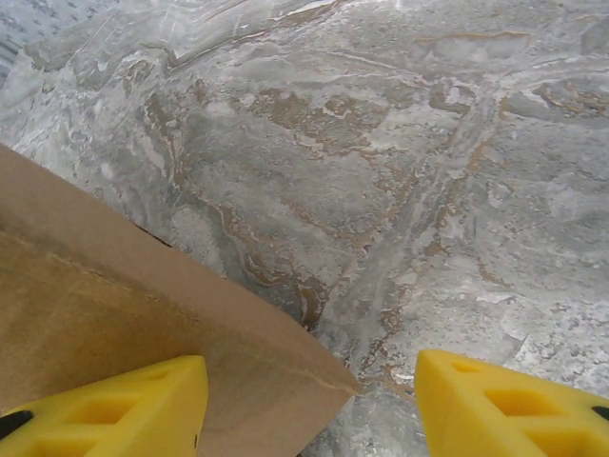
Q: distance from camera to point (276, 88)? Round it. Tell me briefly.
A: Around 30 centimeters.
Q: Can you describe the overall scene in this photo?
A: A brown cardboard object juts in from the left over a grey, marble-patterned surface with white and brown veins. Two yellow gripper fingers reach in from the bottom edge. A small patch of pale, patterned material shows in the top left corner.
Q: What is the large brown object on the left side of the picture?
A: It is a piece of cardboard, probably part of a box.
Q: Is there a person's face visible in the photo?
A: No, there isn't.
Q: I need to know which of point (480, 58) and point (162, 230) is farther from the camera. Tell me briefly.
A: Point (162, 230) is the farther one.
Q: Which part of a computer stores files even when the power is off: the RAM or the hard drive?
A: The hard drive.
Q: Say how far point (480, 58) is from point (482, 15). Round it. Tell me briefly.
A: That's roughly 3 centimeters.
